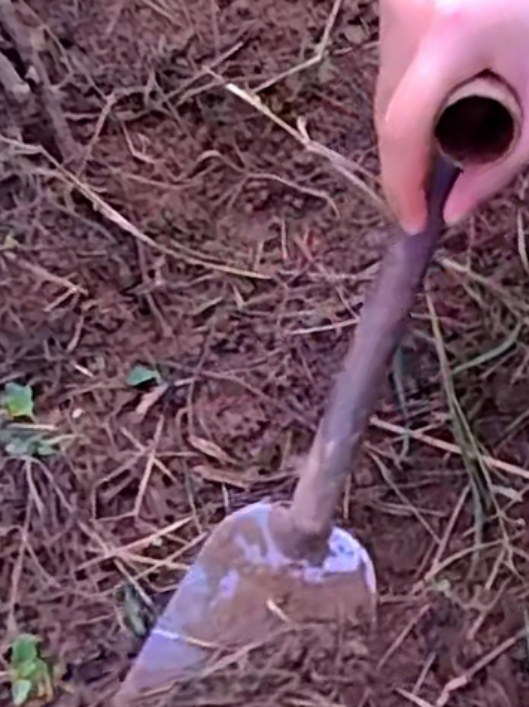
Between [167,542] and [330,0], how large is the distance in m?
0.312

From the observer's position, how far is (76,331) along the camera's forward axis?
488 mm

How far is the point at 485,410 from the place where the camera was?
18.80 inches

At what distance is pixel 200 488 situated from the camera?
0.477 metres

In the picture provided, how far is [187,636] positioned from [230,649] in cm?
2.0

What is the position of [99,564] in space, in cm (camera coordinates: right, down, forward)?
(-8.2, 10.4, 47.0)

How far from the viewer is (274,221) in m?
0.511

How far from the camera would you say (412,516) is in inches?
18.59

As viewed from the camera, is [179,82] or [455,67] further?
[179,82]

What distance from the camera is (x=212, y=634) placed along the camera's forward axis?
16.39 inches

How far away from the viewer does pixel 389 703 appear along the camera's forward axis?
45.9 centimetres

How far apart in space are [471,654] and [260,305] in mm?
203

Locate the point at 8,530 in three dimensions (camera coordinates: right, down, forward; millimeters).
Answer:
(-126, 87, 469)

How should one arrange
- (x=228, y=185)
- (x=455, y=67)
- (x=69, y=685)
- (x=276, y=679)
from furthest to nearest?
(x=228, y=185) → (x=69, y=685) → (x=276, y=679) → (x=455, y=67)

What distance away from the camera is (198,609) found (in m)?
0.420

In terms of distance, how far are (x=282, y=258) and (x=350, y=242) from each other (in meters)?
0.039

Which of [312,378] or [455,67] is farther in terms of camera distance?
[312,378]

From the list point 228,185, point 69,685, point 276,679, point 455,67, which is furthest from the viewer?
point 228,185

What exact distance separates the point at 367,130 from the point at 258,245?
0.089m

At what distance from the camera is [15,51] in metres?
0.493

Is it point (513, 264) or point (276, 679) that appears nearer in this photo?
point (276, 679)

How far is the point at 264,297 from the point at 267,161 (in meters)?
0.078

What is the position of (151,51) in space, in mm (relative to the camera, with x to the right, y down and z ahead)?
(-62, -165, 502)
